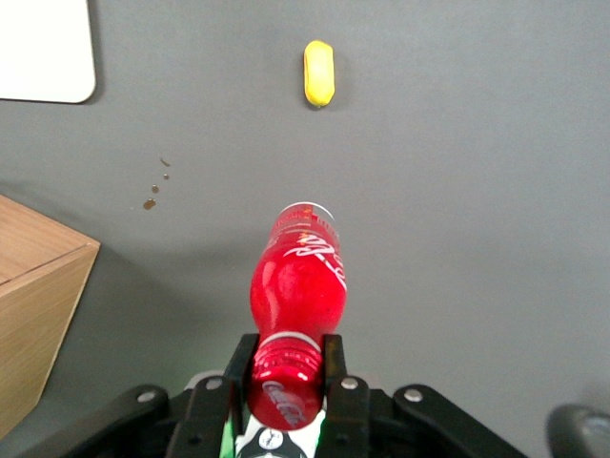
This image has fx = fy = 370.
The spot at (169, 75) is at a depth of 54 cm.
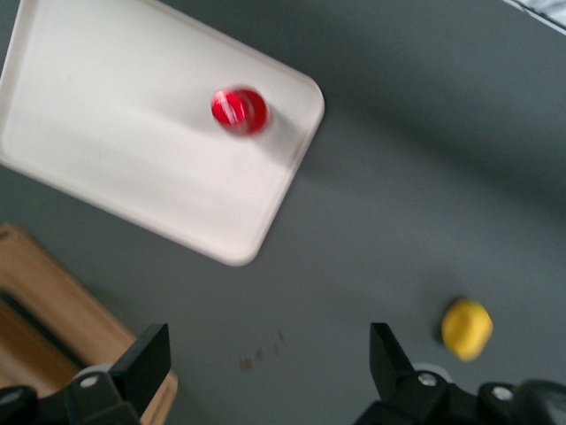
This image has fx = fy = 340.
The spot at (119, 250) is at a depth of 49 cm.
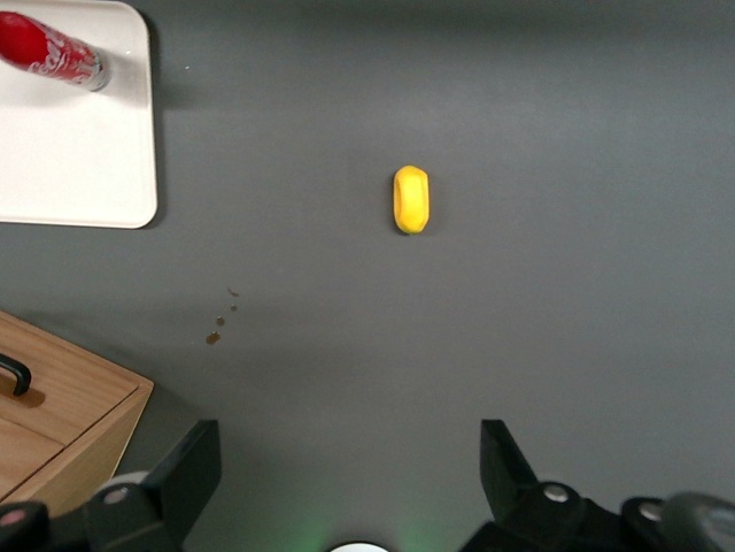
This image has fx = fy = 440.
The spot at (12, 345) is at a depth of 55 cm.
